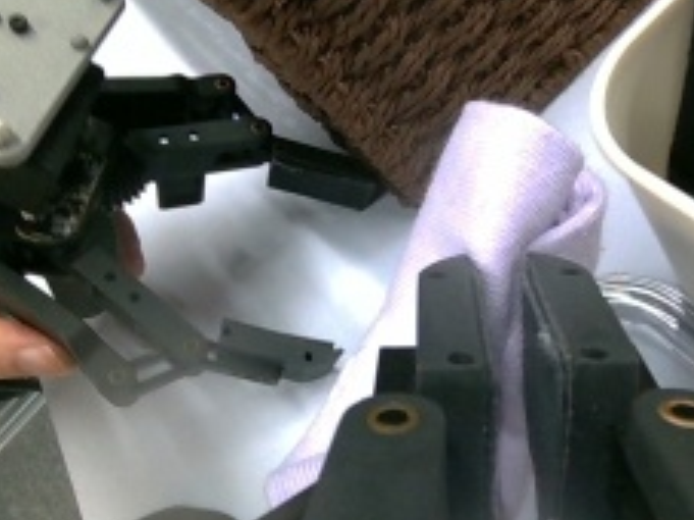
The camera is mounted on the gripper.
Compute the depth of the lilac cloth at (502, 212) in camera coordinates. about 99 mm
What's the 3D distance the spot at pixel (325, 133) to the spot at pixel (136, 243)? about 93 mm
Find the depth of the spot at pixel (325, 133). about 298 mm
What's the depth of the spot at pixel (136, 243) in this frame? about 260 mm
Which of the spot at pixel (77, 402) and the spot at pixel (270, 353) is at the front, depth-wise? the spot at pixel (270, 353)
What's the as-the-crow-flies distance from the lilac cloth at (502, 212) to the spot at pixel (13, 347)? about 162 mm
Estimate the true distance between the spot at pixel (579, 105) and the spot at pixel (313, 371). about 132 mm
